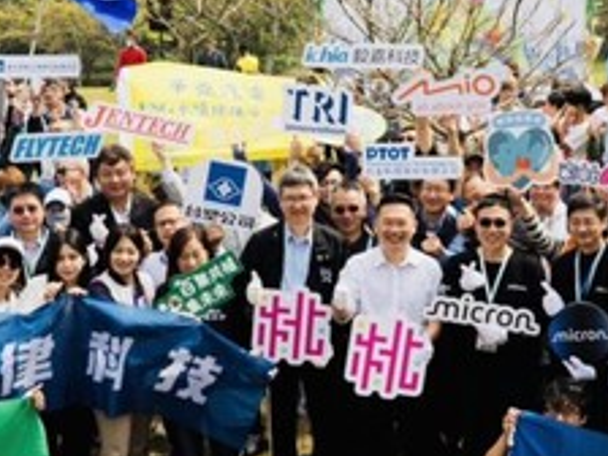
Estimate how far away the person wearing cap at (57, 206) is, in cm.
835.5
